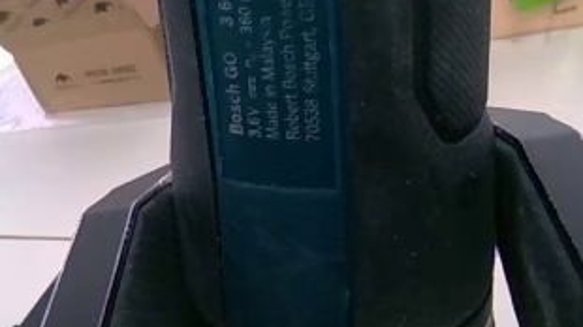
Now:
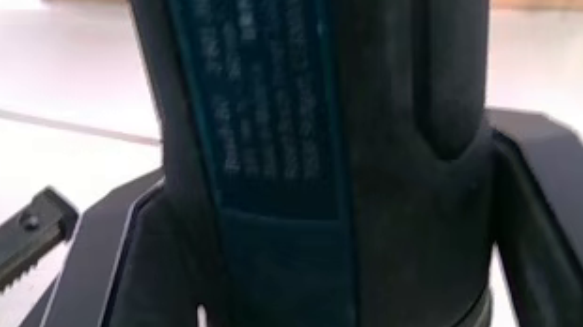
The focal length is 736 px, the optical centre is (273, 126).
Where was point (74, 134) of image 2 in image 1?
hidden
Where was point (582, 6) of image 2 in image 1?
[562, 24]
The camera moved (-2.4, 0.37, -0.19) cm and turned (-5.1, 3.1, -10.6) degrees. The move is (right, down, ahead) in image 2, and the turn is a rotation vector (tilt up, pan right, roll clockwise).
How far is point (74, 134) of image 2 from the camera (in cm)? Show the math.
In image 1: hidden, so can't triangulate
Estimated depth ≈ 37.2 cm
